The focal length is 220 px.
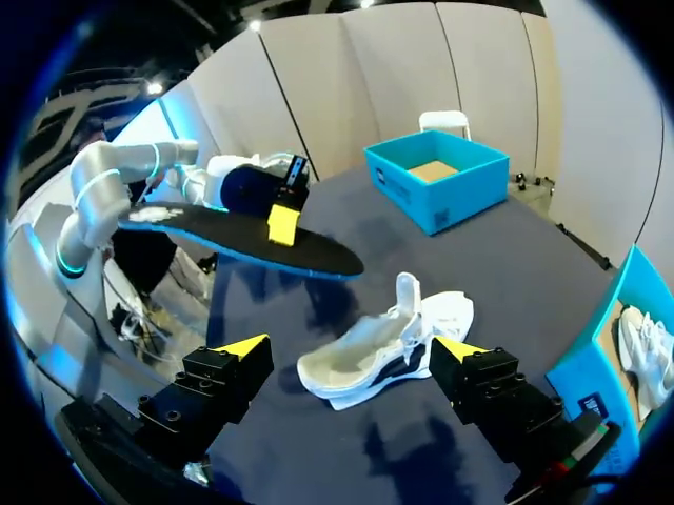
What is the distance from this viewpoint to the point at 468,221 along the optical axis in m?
0.516

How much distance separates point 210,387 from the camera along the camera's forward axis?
49 mm

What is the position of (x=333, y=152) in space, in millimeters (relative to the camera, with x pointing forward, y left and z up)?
(1727, 154, 909)

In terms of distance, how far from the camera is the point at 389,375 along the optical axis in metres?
0.271

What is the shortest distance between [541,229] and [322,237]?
22.23 inches

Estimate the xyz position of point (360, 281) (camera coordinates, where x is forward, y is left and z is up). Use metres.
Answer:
(0.483, -0.020, -0.049)

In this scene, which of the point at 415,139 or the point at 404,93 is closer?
the point at 415,139

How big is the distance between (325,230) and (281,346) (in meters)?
0.361

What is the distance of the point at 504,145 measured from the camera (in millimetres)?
1568

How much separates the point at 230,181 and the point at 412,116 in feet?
6.273

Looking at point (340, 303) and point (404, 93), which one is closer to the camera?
point (340, 303)

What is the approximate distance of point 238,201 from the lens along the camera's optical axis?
24.9 centimetres

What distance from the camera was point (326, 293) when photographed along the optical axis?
486mm

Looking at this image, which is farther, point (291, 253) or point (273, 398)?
point (273, 398)

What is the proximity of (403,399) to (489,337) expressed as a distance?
17.8cm

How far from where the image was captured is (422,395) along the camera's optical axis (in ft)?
0.932

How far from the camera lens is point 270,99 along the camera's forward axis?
1.295 meters

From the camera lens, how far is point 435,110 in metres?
1.530

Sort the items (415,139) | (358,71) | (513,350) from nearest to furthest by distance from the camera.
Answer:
(513,350) < (415,139) < (358,71)

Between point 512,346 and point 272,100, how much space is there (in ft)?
6.303

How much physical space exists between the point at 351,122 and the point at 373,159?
4.096 feet

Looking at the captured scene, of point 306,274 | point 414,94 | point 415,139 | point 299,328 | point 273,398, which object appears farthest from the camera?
point 414,94

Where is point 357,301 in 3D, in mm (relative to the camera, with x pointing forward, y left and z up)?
(448, -12, -87)
